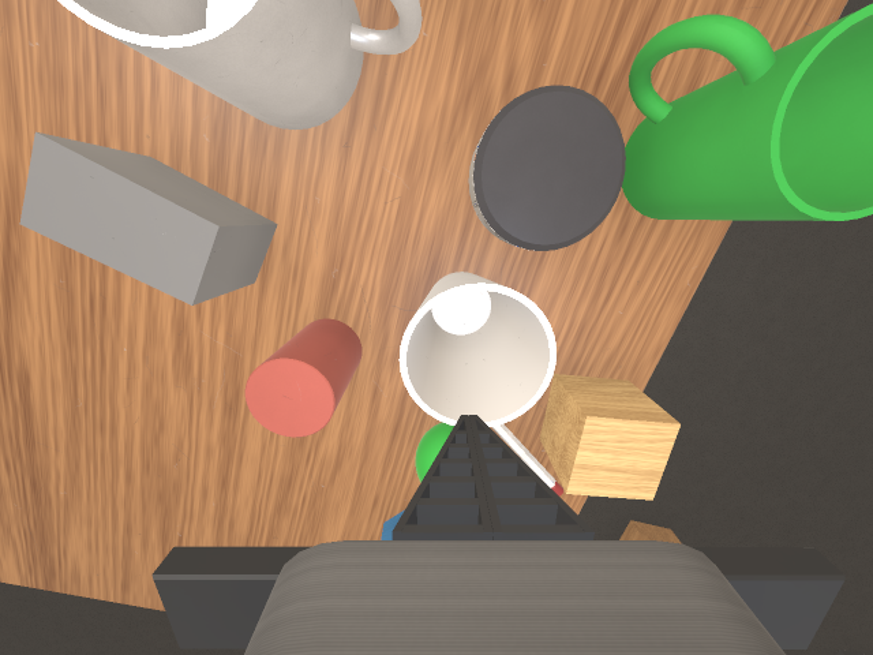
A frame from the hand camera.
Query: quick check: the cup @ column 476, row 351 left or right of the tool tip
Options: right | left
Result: right
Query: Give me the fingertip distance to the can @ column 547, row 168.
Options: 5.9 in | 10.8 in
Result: 5.9 in
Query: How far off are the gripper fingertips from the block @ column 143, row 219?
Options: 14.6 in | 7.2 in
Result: 7.2 in
